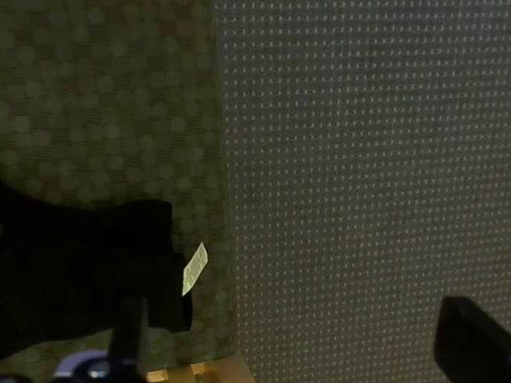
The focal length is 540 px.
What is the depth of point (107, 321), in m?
0.482
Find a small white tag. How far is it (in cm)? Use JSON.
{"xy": [200, 258], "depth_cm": 50.8}
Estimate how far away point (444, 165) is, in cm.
132.2
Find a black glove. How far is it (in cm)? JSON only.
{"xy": [43, 295], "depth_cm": 44.4}
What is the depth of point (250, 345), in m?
1.375
